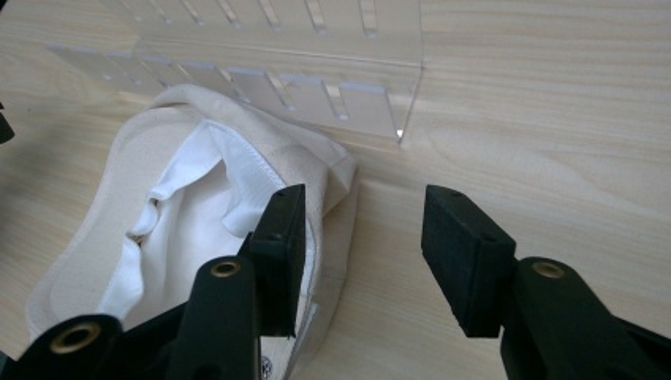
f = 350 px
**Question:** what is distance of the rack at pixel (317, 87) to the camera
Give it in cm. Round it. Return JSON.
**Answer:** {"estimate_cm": 20}

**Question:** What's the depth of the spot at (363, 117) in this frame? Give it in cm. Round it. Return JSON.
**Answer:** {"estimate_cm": 22}

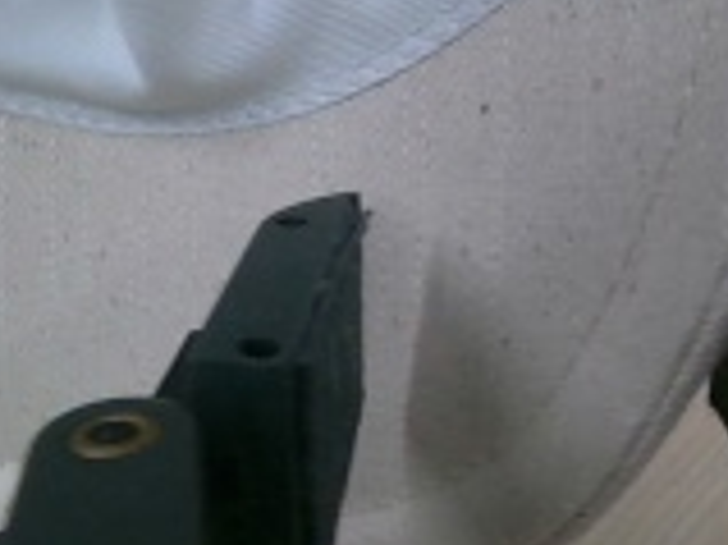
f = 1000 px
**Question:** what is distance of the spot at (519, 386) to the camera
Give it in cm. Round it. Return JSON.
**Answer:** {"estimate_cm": 12}

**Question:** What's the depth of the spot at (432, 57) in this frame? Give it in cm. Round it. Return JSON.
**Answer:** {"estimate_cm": 13}

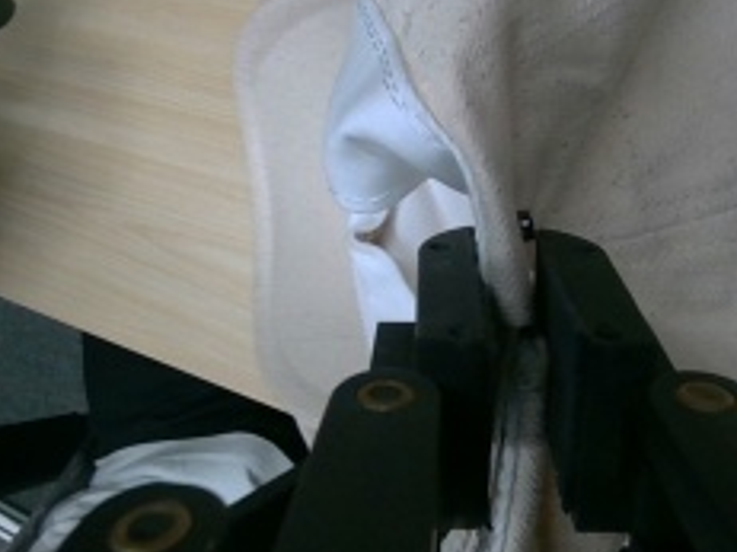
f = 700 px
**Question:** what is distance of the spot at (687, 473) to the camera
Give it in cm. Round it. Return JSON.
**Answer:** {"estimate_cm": 6}

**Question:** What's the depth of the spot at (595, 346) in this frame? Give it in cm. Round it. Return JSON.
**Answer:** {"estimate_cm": 7}

